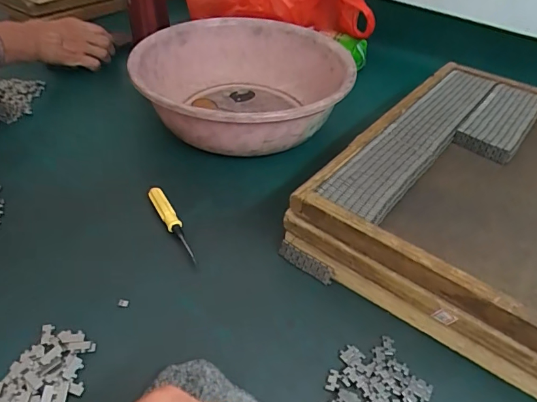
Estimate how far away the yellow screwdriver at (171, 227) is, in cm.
46.1
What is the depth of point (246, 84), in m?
0.558
